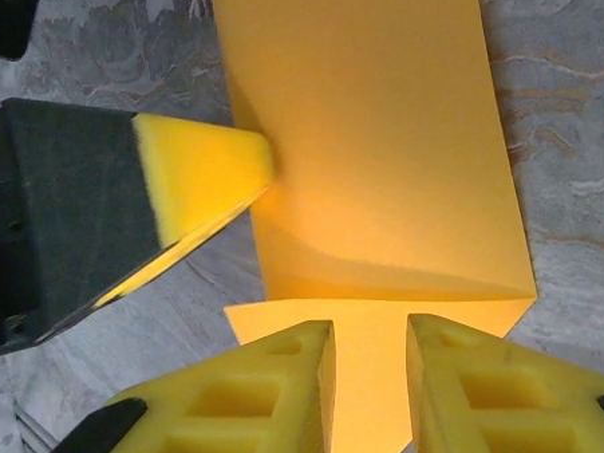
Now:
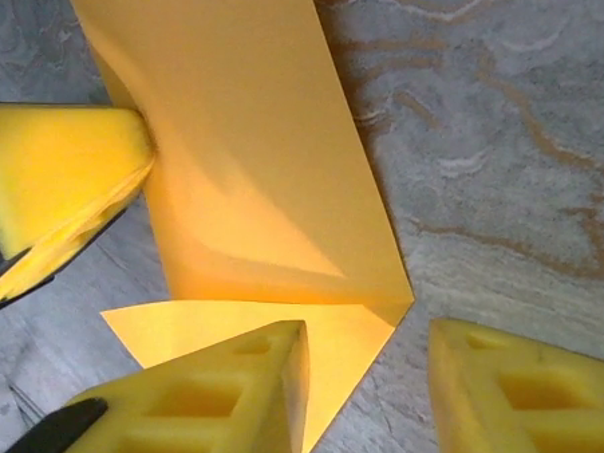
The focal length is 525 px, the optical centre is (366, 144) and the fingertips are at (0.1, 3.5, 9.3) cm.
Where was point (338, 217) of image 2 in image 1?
[469, 228]
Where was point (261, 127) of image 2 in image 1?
[407, 153]
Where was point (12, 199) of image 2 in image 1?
[174, 195]
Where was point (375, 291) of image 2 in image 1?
[500, 290]
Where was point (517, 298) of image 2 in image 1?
out of view
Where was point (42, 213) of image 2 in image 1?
[193, 212]
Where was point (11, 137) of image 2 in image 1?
[179, 143]
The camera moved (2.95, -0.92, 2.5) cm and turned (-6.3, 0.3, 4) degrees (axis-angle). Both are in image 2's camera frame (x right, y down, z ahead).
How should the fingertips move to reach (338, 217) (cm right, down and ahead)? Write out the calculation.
Match in image 1: (469, 228)
Lens distortion: small
Without the rotation = (469, 228) rotated by (6.3, -0.3, -4) degrees = (469, 162)
Shift in x = 469 - 338 = 131 px
Pixels from centre = 469 - 366 = 103 px
Depth = (focal length × move right - pixels from centre × move ahead) / shift = (525 × 2.95 - 103 × 2.5) / 131 = (1548.75 - 257.5) / 131 = 1291.25 / 131 = 9.9 cm
Right of the camera = (x - centre x) × depth / focal length = (338 - 366) × 9.9 / 525 = -0.5 cm
Down from the camera = (y - centre y) × depth / focal length = (217 - 144) × 9.9 / 525 = 1.4 cm
Offset = (right, down, depth) - fingertips = (-0.5, 1.4, 9.9) - (0.1, 3.5, 9.3) = (-0.6, -2.1, 0.6) cm
Between the fingers? maybe
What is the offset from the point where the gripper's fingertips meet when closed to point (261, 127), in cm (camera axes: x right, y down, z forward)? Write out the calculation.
Match in image 1: (407, 153)
Lens distortion: small
Without the rotation = (407, 153) rotated by (6.3, -0.3, -4) degrees = (403, 92)
Shift in x = 403 - 261 = 142 px
Pixels from centre = 403 - 366 = 37 px
Depth = (focal length × move right - pixels from centre × move ahead) / shift = (525 × 2.95 - 37 × 2.5) / 142 = (1548.75 - 92.5) / 142 = 1456.25 / 142 = 10.3 cm
Right of the camera = (x - centre x) × depth / focal length = (261 - 366) × 10.3 / 525 = -2.1 cm
Down from the camera = (y - centre y) × depth / focal length = (127 - 144) × 10.3 / 525 = -0.3 cm
Offset = (right, down, depth) - fingertips = (-2.1, -0.3, 10.3) - (0.1, 3.5, 9.3) = (-2.2, -3.8, 1.0) cm
Between the fingers? no
